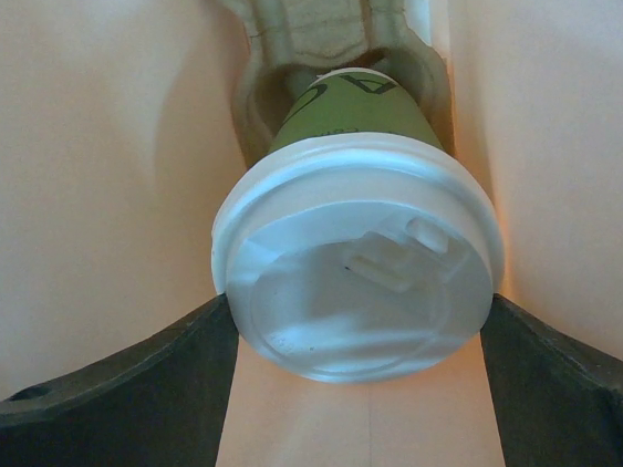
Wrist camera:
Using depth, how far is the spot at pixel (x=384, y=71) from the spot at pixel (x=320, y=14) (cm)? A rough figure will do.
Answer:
roughly 4 centimeters
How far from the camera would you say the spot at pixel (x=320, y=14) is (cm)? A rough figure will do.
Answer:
roughly 21 centimeters
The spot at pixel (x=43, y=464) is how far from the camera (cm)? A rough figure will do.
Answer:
roughly 6 centimeters
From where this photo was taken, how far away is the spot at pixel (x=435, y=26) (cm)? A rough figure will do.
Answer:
roughly 21 centimeters
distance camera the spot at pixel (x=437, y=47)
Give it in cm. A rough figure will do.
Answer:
roughly 22 centimeters
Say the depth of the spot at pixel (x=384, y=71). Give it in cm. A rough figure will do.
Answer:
roughly 22 centimeters
